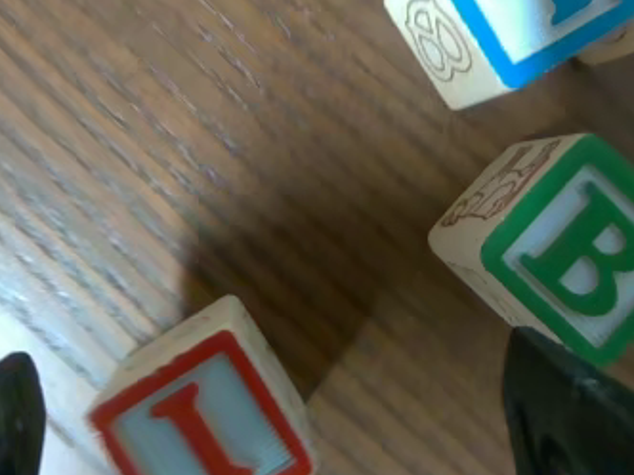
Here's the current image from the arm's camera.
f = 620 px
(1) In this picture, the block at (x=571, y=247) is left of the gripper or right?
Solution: right
